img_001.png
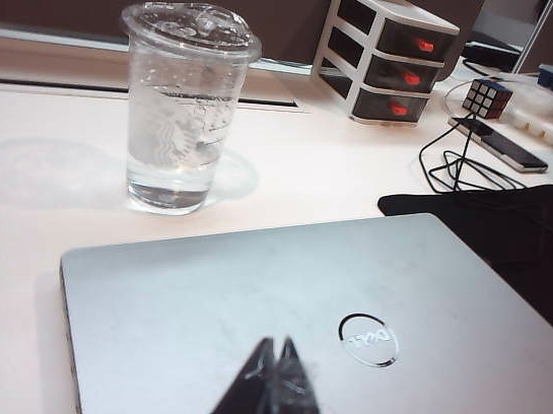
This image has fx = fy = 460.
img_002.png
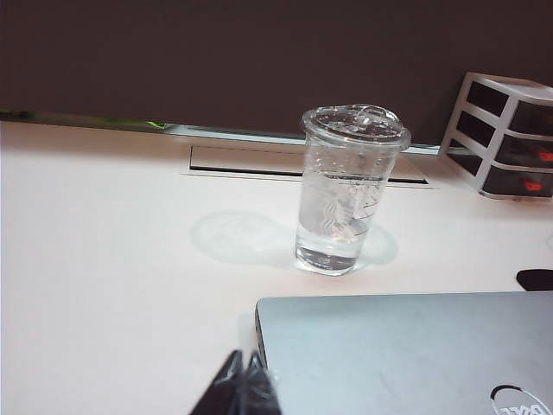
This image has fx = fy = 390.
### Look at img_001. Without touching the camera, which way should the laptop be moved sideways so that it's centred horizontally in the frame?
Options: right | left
right

